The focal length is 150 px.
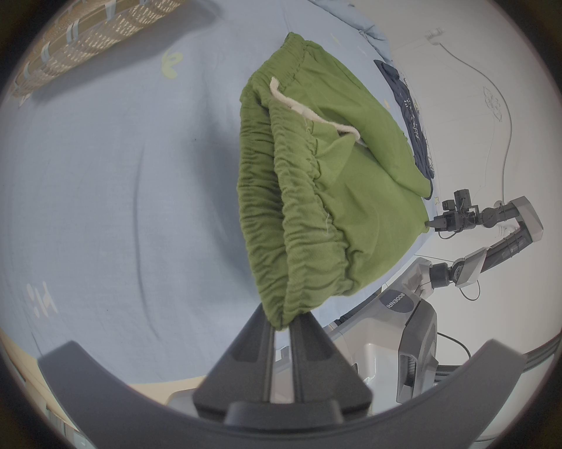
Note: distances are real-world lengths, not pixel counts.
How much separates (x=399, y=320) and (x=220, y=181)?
0.324 meters

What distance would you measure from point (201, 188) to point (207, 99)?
0.080 meters

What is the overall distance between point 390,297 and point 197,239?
34.6cm

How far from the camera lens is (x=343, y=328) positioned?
19.5 centimetres

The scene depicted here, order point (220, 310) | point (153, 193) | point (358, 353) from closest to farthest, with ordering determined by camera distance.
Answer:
point (153, 193), point (220, 310), point (358, 353)

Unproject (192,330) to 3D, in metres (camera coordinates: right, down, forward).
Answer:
(-0.069, 0.083, 0.093)

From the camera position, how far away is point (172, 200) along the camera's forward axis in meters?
0.090

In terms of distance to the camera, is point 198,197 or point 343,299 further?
point 343,299

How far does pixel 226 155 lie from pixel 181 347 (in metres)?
0.161

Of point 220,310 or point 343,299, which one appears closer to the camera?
point 220,310

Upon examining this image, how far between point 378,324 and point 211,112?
0.346 metres

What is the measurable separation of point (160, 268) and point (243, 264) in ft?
0.204

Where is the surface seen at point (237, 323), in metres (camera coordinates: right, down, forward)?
(-0.037, 0.083, 0.111)

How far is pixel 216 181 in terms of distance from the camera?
10.6 centimetres

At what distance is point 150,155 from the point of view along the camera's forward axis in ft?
0.263

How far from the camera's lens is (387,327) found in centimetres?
18.2

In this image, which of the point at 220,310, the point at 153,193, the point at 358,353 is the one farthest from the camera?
the point at 358,353

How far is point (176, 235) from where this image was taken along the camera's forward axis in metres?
0.091

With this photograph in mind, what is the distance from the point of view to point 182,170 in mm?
93

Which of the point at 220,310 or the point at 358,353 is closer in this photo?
the point at 220,310

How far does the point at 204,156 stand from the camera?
10.1 centimetres

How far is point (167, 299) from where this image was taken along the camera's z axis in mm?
86

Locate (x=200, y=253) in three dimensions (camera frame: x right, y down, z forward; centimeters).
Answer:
(-5.8, 2.0, 10.0)
